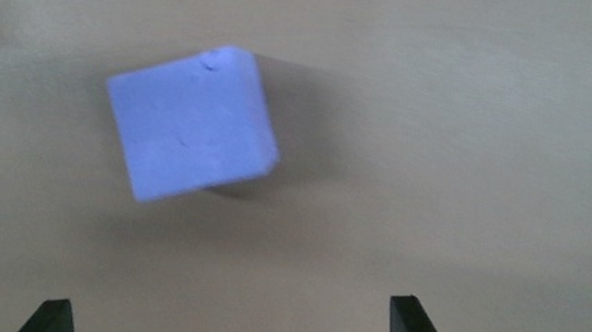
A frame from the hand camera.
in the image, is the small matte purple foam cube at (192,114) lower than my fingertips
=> no
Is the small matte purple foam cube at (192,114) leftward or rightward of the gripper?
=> left
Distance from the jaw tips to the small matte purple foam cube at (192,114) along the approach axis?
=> 3.4in
